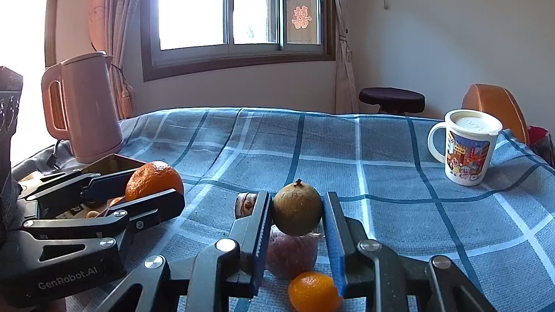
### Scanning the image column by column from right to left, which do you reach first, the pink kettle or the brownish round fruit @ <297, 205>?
The brownish round fruit.

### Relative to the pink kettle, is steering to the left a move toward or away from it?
Toward.

